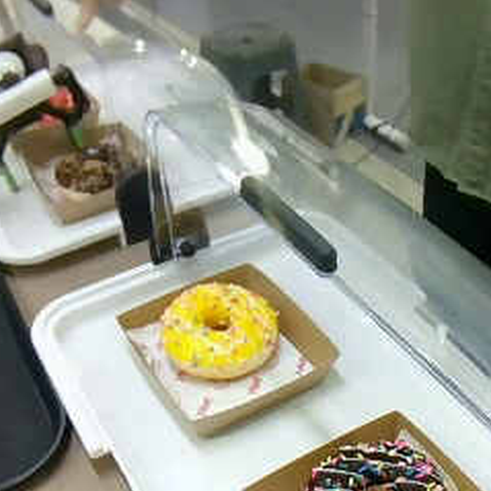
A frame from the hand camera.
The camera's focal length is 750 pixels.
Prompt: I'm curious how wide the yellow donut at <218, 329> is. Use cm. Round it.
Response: 9 cm

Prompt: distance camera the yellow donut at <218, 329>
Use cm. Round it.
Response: 59 cm

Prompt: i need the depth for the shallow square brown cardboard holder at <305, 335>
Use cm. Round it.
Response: 59 cm

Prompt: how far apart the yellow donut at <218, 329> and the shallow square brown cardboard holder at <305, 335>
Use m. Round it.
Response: 0.07 m

